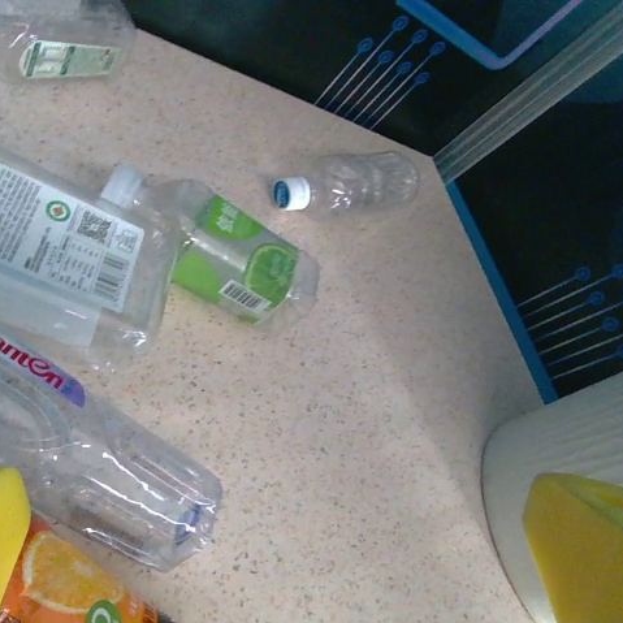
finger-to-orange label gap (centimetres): 14.0
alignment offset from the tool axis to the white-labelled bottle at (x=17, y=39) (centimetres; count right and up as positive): [-17.3, +8.2]
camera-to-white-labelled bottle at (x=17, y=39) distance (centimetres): 33.1
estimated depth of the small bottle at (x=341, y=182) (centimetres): 47.0
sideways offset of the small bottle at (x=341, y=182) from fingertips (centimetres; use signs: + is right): +5.9
